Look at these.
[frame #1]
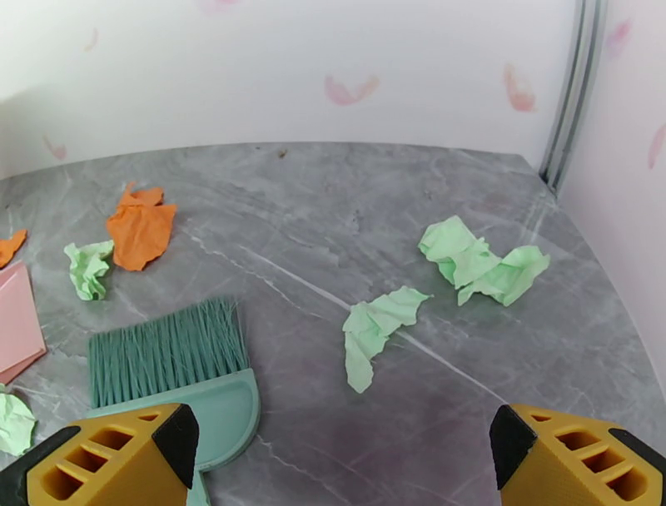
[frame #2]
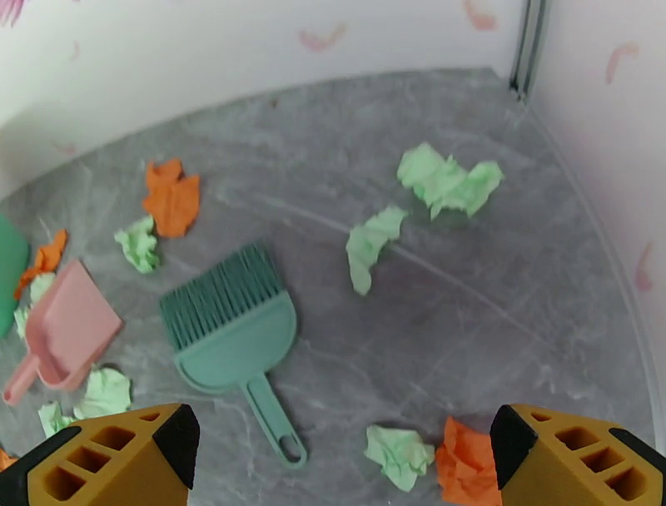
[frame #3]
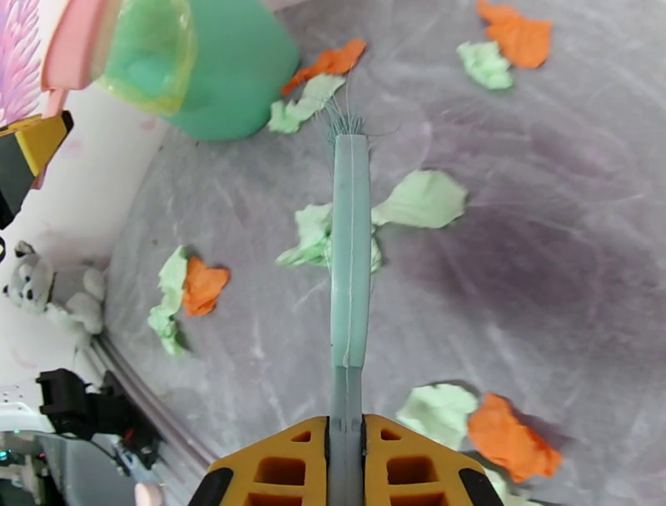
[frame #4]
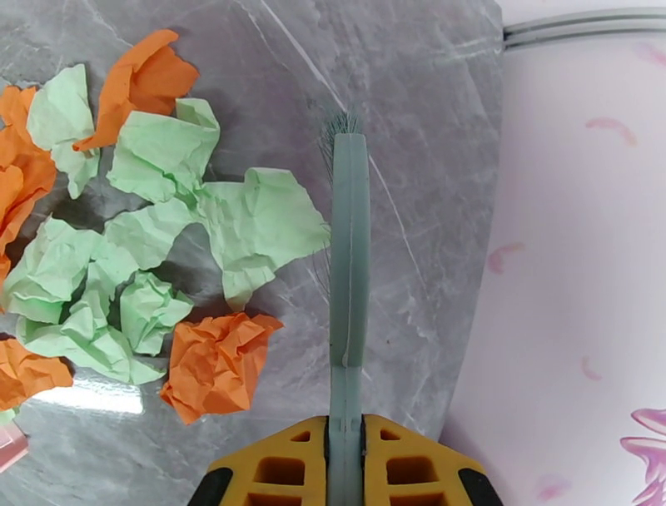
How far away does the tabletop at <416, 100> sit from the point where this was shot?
0.295 m
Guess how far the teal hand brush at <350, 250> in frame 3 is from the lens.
0.086 m
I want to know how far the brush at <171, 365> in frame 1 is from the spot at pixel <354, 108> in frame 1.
0.352 m
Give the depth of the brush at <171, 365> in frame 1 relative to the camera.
0.196 m
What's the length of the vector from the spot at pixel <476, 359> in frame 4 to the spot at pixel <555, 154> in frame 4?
0.298 m
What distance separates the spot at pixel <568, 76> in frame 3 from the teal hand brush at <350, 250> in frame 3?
0.328 m
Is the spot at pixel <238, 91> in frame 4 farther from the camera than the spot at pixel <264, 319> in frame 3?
no
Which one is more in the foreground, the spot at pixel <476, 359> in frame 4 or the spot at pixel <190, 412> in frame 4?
the spot at pixel <190, 412> in frame 4
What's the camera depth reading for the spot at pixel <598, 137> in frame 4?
0.332 m
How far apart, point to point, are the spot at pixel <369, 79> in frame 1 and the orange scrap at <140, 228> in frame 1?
0.304 m
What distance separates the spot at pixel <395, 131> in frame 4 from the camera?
0.285 m
